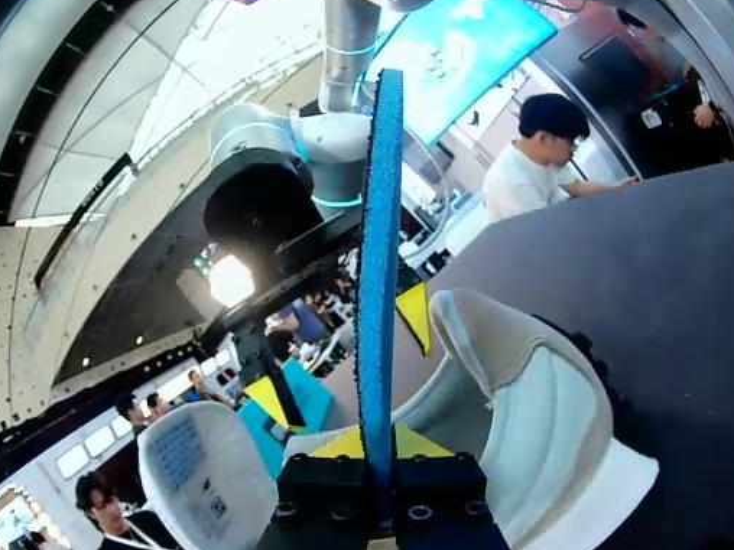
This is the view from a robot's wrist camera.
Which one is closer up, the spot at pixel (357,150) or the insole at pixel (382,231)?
the insole at pixel (382,231)
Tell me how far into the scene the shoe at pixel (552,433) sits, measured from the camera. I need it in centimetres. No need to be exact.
about 8 centimetres
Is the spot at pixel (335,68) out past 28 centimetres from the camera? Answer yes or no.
yes
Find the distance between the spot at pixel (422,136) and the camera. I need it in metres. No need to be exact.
about 1.53 metres
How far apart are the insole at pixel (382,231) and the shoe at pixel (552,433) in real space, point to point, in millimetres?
about 89 millimetres
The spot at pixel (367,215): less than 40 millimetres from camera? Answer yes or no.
no
